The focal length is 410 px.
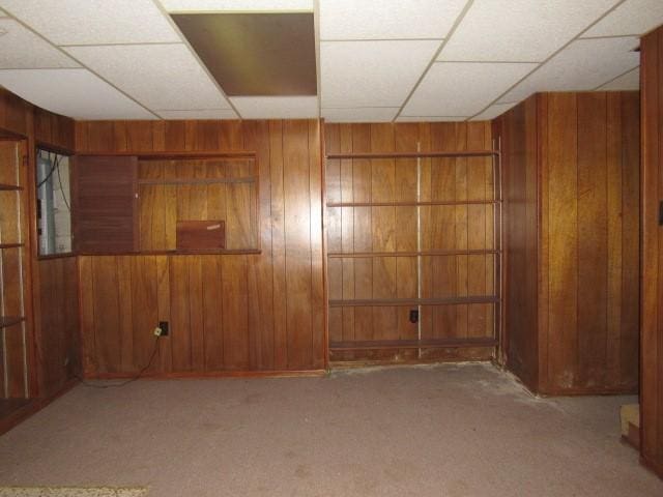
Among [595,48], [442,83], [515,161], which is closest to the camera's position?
[595,48]

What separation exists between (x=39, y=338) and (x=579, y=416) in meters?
3.65

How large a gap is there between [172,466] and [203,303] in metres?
1.48

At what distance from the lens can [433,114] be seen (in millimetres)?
3309

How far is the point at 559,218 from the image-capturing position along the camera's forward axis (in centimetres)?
282

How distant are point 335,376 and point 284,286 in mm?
856

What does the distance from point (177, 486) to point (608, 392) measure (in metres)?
2.85

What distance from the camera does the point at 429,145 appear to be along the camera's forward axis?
3.62 metres

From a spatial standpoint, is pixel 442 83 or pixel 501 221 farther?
pixel 501 221

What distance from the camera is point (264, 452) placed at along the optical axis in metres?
2.25

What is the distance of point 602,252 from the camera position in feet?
9.29

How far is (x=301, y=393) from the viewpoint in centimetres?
304

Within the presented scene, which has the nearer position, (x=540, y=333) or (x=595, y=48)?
(x=595, y=48)

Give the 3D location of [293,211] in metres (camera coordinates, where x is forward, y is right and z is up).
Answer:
(3.41, -0.31, 0.31)

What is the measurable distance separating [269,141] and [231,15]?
5.40 feet

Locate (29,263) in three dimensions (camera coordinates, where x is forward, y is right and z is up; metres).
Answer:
(2.80, -2.06, -0.10)

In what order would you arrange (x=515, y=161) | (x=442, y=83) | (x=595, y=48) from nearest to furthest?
1. (x=595, y=48)
2. (x=442, y=83)
3. (x=515, y=161)

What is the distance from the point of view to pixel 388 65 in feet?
7.47

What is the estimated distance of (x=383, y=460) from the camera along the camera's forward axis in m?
2.15

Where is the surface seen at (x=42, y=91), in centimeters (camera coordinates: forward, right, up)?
(258, -182, 99)

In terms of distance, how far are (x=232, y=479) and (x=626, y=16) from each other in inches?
110

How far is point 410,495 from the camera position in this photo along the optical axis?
6.14 feet

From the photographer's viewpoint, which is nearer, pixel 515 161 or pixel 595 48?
pixel 595 48
